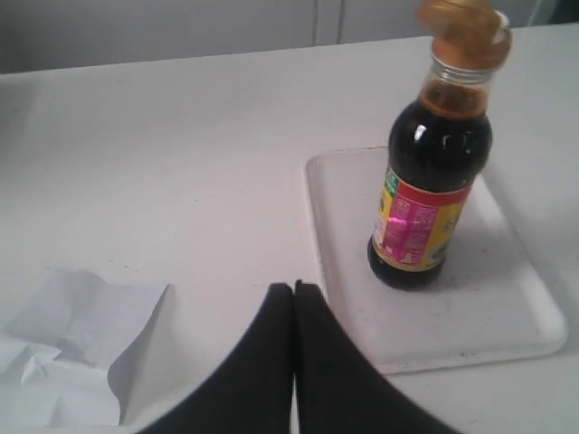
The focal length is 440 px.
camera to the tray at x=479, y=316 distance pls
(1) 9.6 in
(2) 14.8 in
2
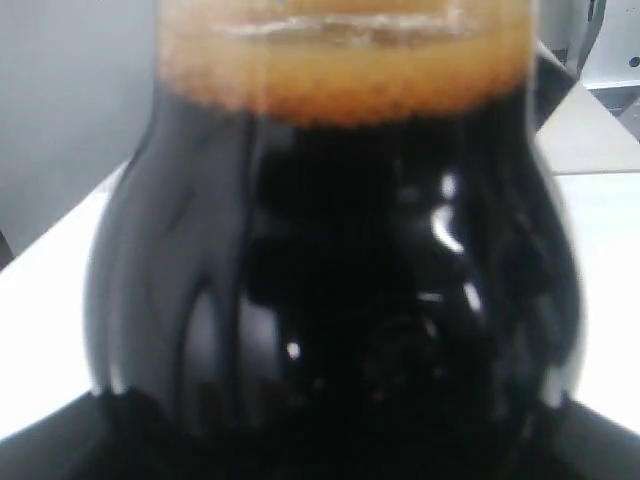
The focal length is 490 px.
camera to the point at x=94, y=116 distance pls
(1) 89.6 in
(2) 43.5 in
2
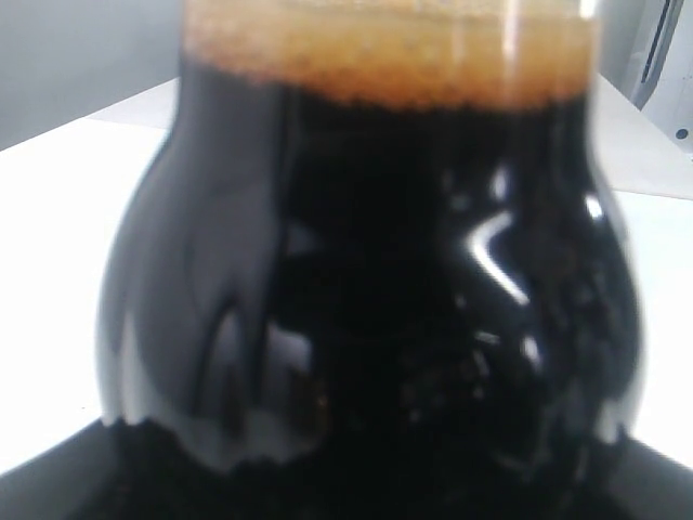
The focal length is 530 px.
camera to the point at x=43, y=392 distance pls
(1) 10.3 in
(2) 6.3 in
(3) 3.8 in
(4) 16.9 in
1
